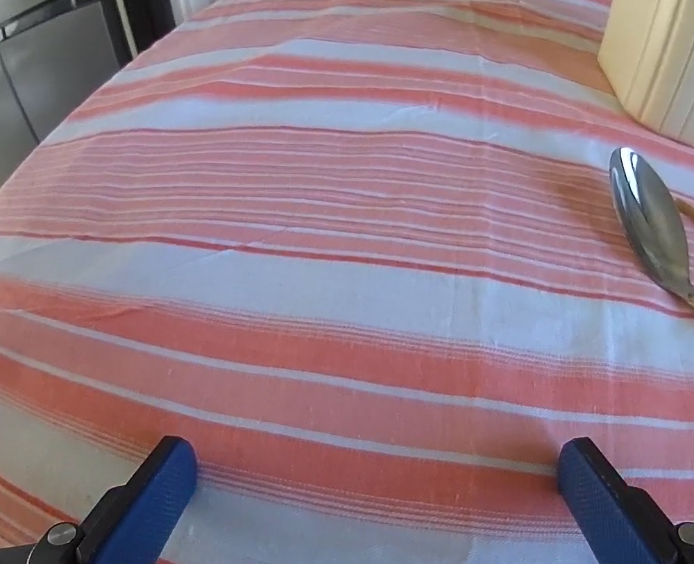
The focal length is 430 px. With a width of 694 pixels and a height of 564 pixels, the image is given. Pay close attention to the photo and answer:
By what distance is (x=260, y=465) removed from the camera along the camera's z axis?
0.10 meters

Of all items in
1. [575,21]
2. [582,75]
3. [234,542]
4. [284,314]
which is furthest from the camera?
[575,21]

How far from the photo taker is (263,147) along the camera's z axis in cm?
19.3

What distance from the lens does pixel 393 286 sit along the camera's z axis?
0.14 metres

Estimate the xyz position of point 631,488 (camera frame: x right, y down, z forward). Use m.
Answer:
(0.062, 0.044, 0.070)

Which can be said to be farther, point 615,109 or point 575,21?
point 575,21

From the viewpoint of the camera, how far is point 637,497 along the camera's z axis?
0.07 m

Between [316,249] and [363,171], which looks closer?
[316,249]

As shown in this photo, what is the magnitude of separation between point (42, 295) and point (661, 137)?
13.38 inches

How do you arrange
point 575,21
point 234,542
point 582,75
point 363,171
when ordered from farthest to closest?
point 575,21, point 582,75, point 363,171, point 234,542

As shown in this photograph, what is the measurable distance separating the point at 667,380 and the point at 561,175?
0.10 metres

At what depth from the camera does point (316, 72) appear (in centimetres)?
23.8

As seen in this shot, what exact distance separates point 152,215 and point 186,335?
0.07m

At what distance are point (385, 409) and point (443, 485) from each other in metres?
0.03

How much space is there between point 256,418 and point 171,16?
2.427ft

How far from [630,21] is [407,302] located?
25.8cm

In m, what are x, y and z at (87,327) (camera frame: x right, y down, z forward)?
(-0.096, 0.015, 0.136)

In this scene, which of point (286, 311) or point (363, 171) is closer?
point (286, 311)

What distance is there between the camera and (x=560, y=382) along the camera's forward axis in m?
0.11

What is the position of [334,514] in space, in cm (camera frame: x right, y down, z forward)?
(-0.4, 5.8, 9.6)

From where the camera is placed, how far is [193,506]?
0.323ft

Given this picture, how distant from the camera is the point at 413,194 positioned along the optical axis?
167 millimetres

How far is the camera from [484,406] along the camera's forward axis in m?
0.11
